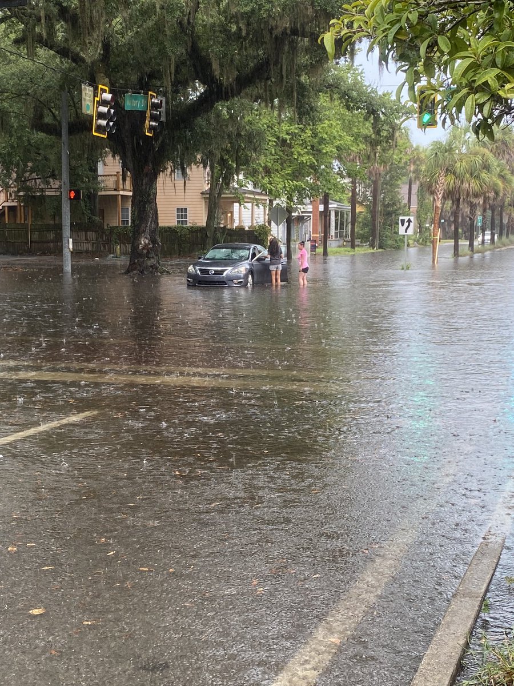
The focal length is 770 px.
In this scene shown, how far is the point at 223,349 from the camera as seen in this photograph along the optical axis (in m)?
11.7

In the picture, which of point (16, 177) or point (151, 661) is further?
point (16, 177)

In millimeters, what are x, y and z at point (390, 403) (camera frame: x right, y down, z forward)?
(1420, 639, 8133)

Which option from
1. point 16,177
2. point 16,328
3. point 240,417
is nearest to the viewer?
point 240,417

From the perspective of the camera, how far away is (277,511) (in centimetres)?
502

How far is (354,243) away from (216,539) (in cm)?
5818

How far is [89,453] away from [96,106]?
17712 millimetres

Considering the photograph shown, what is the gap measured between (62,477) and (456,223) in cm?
4533

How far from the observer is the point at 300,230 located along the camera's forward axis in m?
71.4

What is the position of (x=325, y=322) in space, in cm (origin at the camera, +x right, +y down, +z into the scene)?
(134, -40, 1508)

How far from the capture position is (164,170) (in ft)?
97.8

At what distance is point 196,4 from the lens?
20.5 m

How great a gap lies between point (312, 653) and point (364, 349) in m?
8.66

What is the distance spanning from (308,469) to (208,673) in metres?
2.88

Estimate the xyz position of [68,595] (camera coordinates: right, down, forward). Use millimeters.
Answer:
(-939, 1258, 3826)

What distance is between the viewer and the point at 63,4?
21734 millimetres

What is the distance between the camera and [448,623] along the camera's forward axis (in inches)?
138

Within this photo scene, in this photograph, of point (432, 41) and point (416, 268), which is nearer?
point (432, 41)

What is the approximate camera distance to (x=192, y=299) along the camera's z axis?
1984 cm

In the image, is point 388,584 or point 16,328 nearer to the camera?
point 388,584

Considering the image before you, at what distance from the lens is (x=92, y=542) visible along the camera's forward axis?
4477mm

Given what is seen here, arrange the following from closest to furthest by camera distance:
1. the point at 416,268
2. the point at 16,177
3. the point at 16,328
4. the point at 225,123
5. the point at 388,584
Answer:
the point at 388,584 → the point at 16,328 → the point at 225,123 → the point at 416,268 → the point at 16,177

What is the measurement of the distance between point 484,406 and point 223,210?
48.4m
